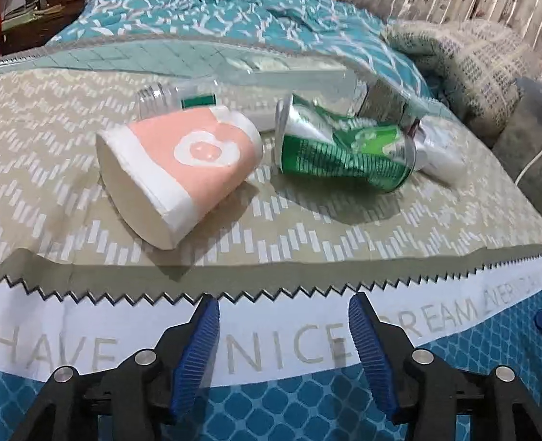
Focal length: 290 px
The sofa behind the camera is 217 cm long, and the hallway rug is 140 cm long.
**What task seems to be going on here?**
A gripper seems to be getting ready to pick up items lying on a patterned cloth.

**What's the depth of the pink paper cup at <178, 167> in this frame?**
Approximately 135 millimeters.

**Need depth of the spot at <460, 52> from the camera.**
Approximately 495 millimeters.

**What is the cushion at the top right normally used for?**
It is normally used for leaning or resting on comfortably.

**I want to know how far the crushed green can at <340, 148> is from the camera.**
Approximately 174 millimeters.

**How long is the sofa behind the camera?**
217 cm

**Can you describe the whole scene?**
A pink object and a green and white object lie on a cloth with a leafy vine pattern, with some clear and pale items behind them. Two dark gripper fingers reach in from the bottom, and a patterned cushion is at the top right.

